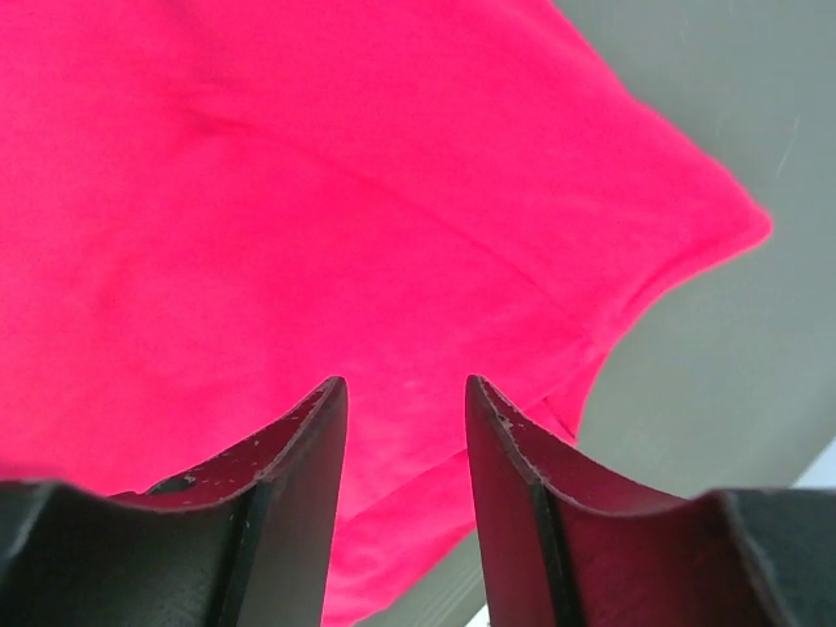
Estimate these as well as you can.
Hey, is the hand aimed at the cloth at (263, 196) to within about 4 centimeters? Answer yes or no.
no
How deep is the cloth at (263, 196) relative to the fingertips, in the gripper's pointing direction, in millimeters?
94 millimeters
